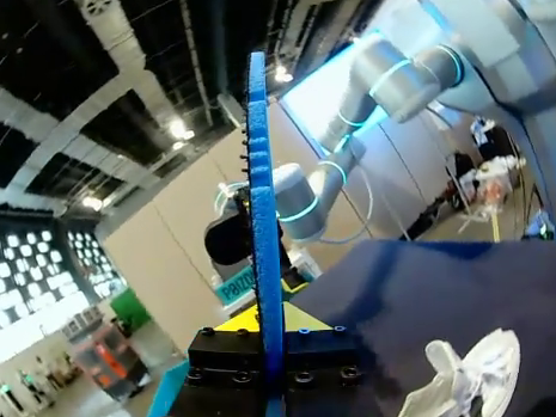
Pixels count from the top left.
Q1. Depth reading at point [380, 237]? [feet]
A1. 7.6

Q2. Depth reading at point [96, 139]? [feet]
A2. 13.9

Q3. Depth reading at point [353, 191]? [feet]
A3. 7.5

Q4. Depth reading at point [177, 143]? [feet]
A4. 21.2

